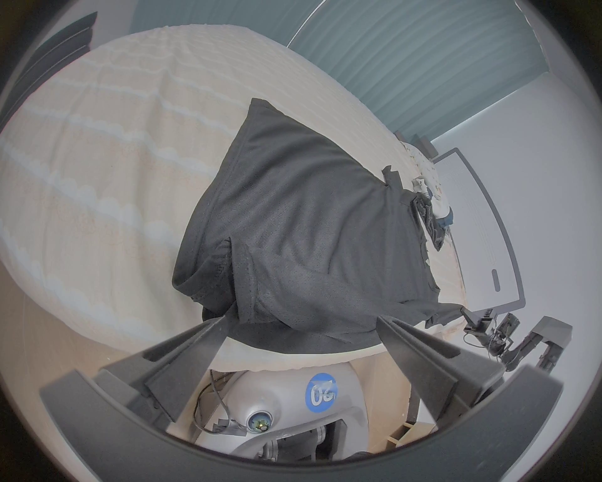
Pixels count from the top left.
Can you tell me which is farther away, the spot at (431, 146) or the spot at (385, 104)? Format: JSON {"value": "spot at (431, 146)"}
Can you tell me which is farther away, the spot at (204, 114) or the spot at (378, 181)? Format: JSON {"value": "spot at (378, 181)"}
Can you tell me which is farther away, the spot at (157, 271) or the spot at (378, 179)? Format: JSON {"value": "spot at (378, 179)"}
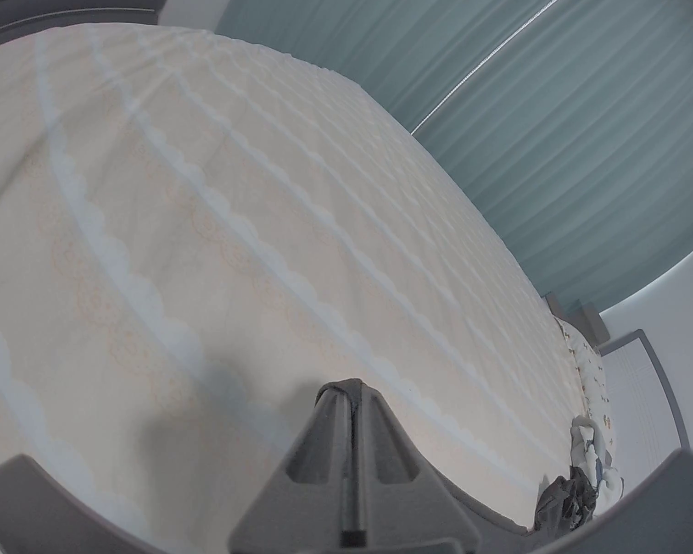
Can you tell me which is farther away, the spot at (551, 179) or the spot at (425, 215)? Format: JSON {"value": "spot at (551, 179)"}
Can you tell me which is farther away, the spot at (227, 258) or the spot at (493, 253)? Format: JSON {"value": "spot at (493, 253)"}
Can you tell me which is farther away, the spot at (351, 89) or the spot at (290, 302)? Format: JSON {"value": "spot at (351, 89)"}
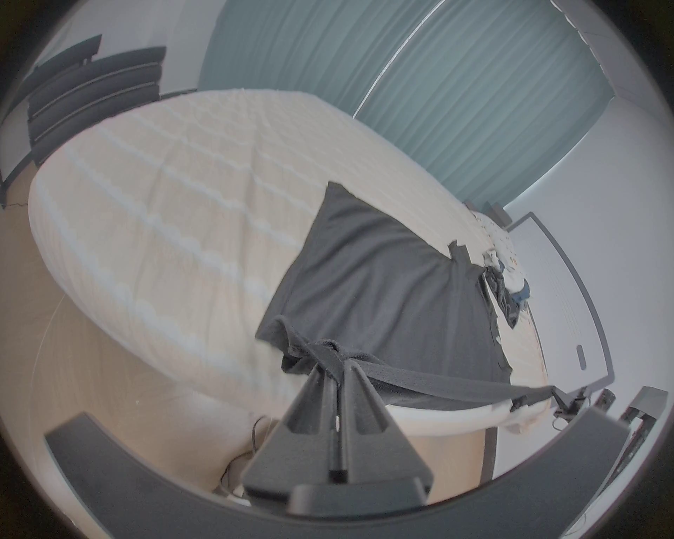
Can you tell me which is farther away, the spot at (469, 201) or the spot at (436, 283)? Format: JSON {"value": "spot at (469, 201)"}
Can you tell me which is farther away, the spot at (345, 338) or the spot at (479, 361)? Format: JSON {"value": "spot at (479, 361)"}
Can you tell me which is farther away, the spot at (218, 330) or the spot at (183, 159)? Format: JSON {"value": "spot at (183, 159)"}
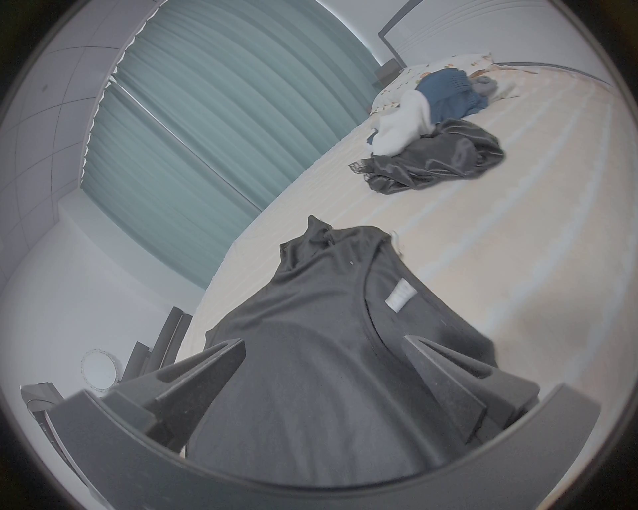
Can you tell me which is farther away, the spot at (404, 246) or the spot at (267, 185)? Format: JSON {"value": "spot at (267, 185)"}
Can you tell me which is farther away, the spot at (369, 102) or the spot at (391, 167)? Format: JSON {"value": "spot at (369, 102)"}
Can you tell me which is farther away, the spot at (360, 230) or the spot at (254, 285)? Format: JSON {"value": "spot at (254, 285)"}
